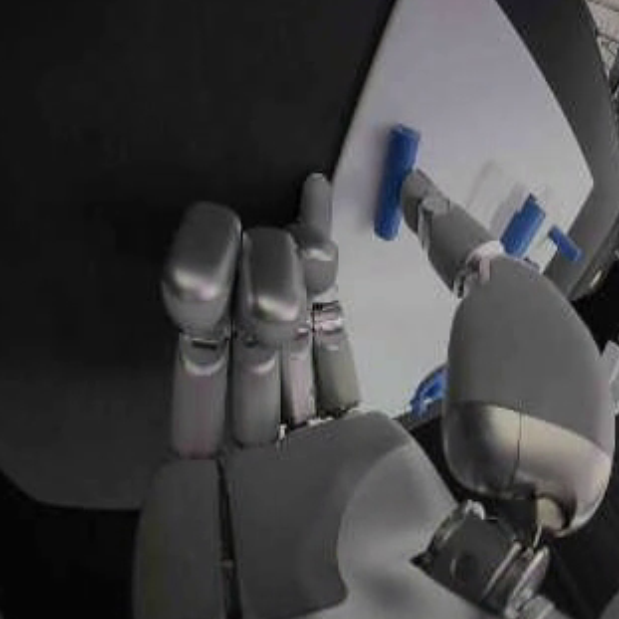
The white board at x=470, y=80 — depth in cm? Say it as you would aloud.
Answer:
Eleven centimetres.
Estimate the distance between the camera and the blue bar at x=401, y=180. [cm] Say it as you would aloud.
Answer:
Twelve centimetres.
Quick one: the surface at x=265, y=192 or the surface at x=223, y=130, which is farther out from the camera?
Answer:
The surface at x=265, y=192.
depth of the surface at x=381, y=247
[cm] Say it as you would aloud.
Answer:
Sixteen centimetres.
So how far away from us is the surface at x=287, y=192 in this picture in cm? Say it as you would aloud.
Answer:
Thirteen centimetres.
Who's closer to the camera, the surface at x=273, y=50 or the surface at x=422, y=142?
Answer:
The surface at x=273, y=50.
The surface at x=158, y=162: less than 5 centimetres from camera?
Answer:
Nope.
